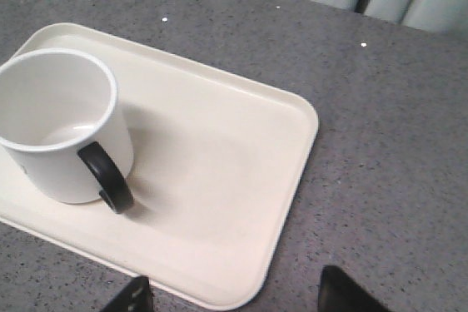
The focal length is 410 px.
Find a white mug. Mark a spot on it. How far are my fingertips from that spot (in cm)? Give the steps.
Where the fingertips would meet: at (242, 302), depth ≈ 11.7 cm
White mug: at (48, 106), depth ≈ 32.9 cm
Ahead = object depth - fingertip depth = 32.9 - 11.7 = 21.2 cm
Right of the fingertips ≈ -14.9 cm
Down from the fingertips ≈ -9.9 cm
Total distance = √(ahead² + right² + down²) = √(21.2² + (-14.9)² + (-9.9)²) = 27.7 cm
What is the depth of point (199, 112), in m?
0.400
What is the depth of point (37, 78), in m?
0.310
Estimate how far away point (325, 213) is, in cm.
35.6
